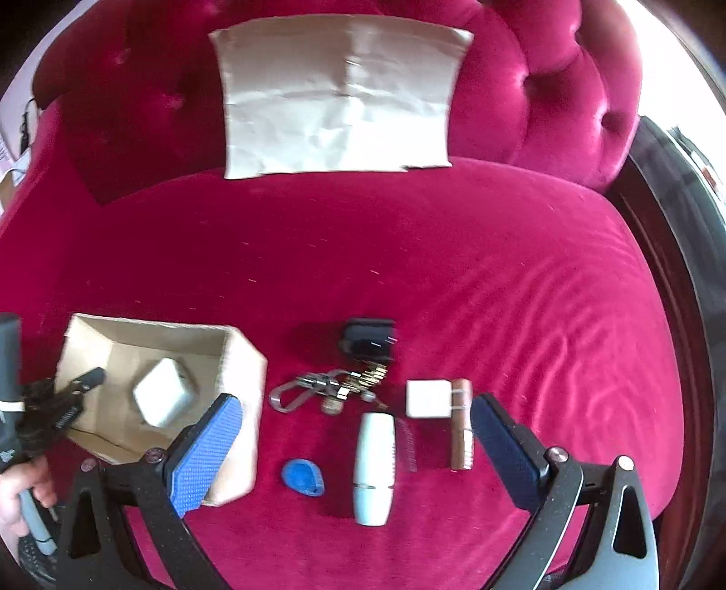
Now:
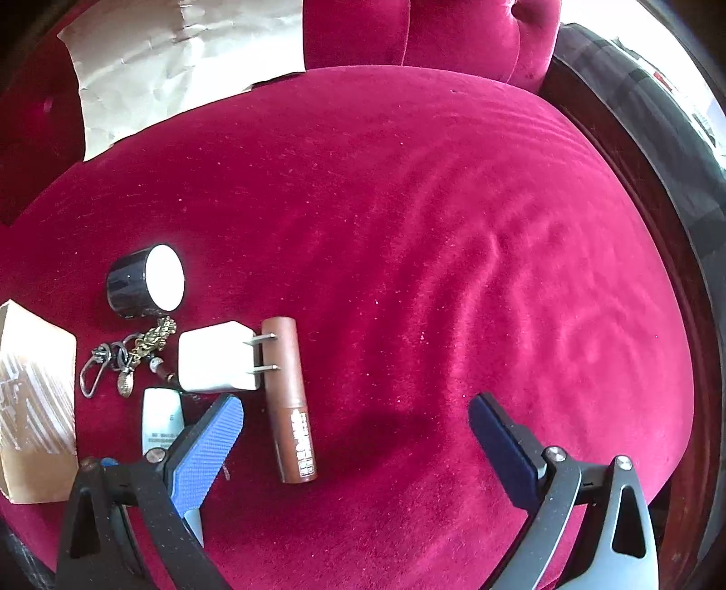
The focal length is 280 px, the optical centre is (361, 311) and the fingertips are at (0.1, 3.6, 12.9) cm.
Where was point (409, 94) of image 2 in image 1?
[524, 211]
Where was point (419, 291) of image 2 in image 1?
[526, 370]
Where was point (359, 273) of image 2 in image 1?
[498, 356]
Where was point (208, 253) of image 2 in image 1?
[408, 324]
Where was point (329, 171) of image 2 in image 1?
[482, 282]
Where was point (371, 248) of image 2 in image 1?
[505, 341]
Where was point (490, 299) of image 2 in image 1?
[558, 378]
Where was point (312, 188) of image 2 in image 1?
[474, 293]
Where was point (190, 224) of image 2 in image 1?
[390, 296]
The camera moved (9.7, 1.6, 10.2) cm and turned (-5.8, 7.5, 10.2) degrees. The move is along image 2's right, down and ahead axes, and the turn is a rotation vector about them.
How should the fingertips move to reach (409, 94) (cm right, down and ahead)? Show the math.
Same point in image 1: (524, 211)
Lens distortion: too large to triangulate
Depth: about 20.8 cm
Right of the camera: about 4.6 cm
Down from the camera: about -21.1 cm
Offset = (right, down, depth) - fingertips = (4.6, -21.1, 20.8) - (0.1, 3.6, 12.9) = (4.5, -24.7, 7.9) cm
Between the fingers? no
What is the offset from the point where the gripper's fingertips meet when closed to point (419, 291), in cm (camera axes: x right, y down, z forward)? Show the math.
Same point in image 1: (526, 370)
Lens distortion: too large to triangulate
Depth: about 14.3 cm
Right of the camera = (x - centre x) * depth / focal length = (419 - 361) * 14.3 / 280 = 3.0 cm
Down from the camera = (y - centre y) * depth / focal length = (291 - 311) * 14.3 / 280 = -1.0 cm
Offset = (right, down, depth) - fingertips = (3.0, -1.0, 14.3) - (0.1, 3.6, 12.9) = (2.9, -4.6, 1.4) cm
Between the fingers? no
